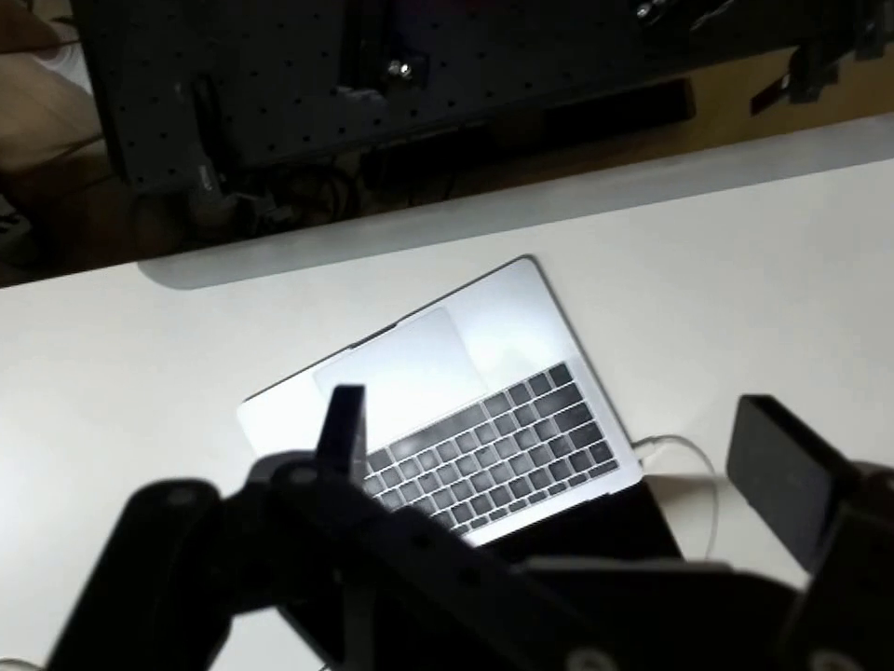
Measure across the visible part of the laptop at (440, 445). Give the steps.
True size ~ 20.8 cm
Endpoints: (381, 330), (490, 540)
Size in pixels = sqrt((490 - 381)**2 + (540 - 330)**2) = 237 px
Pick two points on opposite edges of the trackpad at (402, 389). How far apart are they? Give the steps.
True size ~ 8.7 cm
Endpoints: (377, 338), (422, 427)
Size in pixels = sqrt((422 - 377)**2 + (427 - 338)**2) = 100 px
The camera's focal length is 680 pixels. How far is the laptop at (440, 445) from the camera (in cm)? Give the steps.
Depth = focal length * true size / size in pixels = 680 * 20.8 / 237 = 59.7 cm
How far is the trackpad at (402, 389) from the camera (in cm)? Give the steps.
Depth = focal length * true size / size in pixels = 680 * 8.7 / 100 = 59.2 cm
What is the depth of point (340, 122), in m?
0.565
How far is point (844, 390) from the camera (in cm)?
54.8
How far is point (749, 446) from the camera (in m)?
0.152
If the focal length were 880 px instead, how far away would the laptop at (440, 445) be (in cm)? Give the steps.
Depth = focal length * true size / size in pixels = 880 * 20.8 / 237 = 77.2 cm
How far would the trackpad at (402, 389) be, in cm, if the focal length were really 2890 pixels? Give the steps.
Depth = focal length * true size / size in pixels = 2890 * 8.7 / 100 = 251.4 cm
